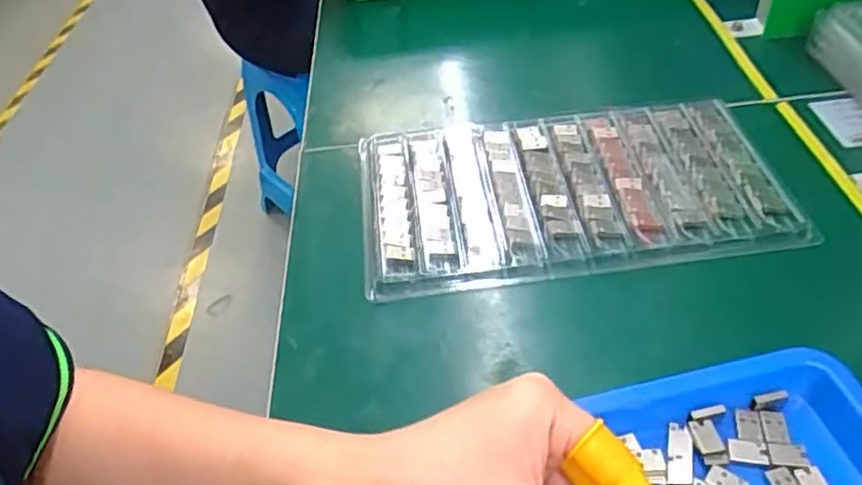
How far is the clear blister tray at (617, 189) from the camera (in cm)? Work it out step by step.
Edge pixels: (364, 276), (810, 220)
Actual span ≈ 32.6 cm
Span in pixels = √((810 − 364)² + (276 − 220)²) = 450 px
Focal length ≈ 670 px
Distance = focal length × actual span / span in pixels = 670 × 32.6 / 450 = 48.5 cm
